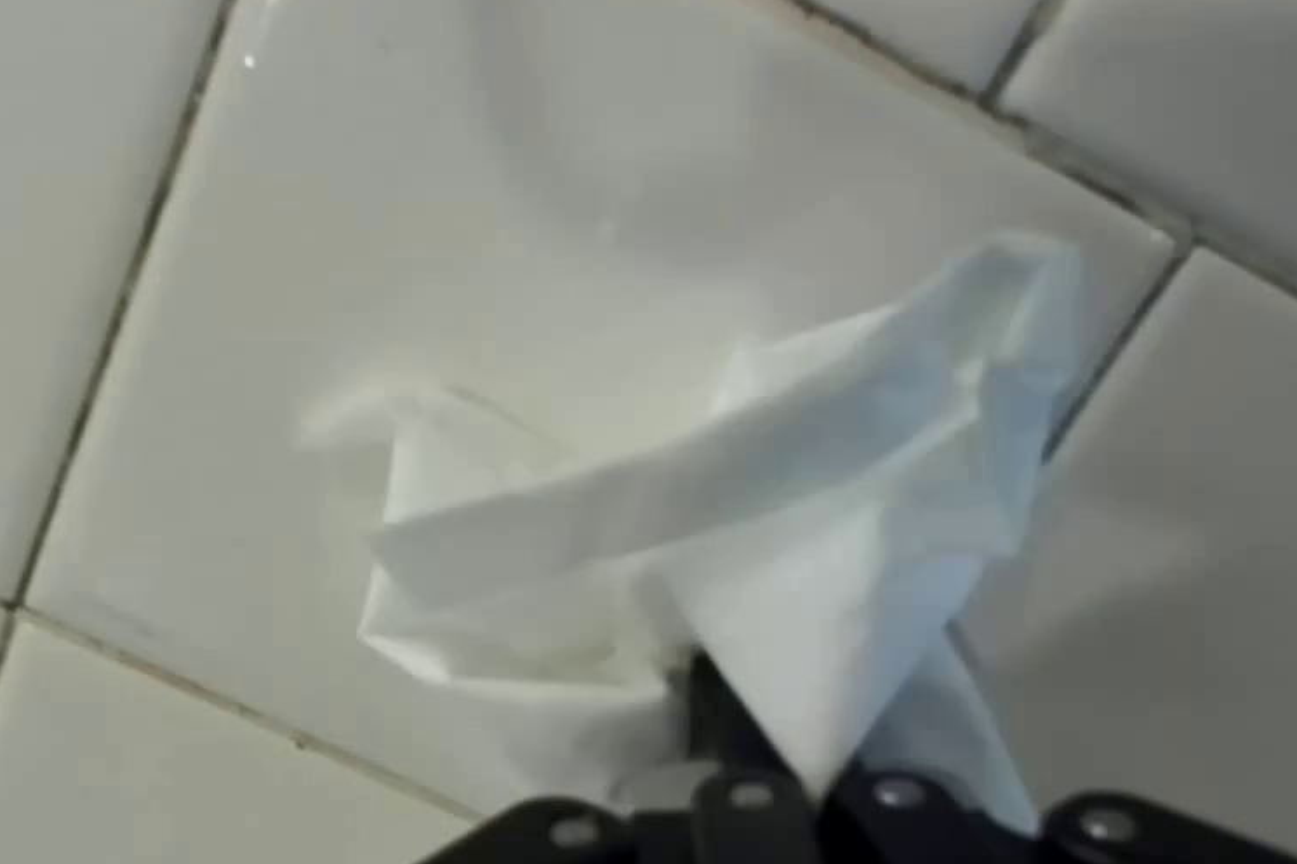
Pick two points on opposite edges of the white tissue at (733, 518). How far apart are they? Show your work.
Physical size: about 7.8 cm
Edge pixels: (385, 506), (1023, 529)
Size in pixels = sqrt((1023 - 385)^2 + (529 - 506)^2) = 638 px
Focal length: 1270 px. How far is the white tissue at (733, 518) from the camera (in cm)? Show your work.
Distance from the camera = focal length * physical size / size in pixels = 1270 * 7.8 / 638 = 15.5 cm
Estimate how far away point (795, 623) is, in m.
0.15
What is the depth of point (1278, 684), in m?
0.17
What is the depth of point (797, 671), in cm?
14.7
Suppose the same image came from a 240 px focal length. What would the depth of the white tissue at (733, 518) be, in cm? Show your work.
Distance from the camera = focal length * physical size / size in pixels = 240 * 7.8 / 638 = 2.9 cm
